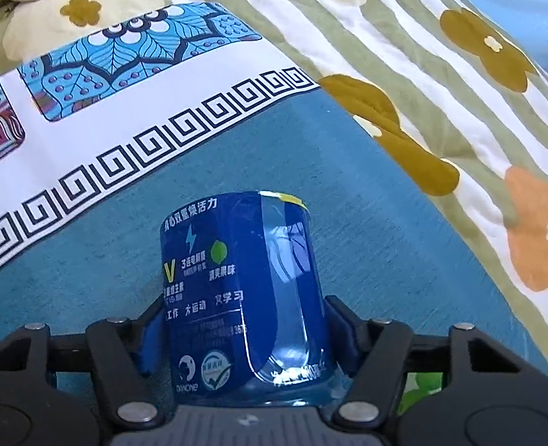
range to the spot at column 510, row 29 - 38.4 inches
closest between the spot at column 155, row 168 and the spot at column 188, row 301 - the spot at column 188, row 301
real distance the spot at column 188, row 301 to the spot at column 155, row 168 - 4.3 inches
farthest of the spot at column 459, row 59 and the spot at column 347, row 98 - the spot at column 459, row 59
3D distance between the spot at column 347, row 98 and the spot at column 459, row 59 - 13.3 inches
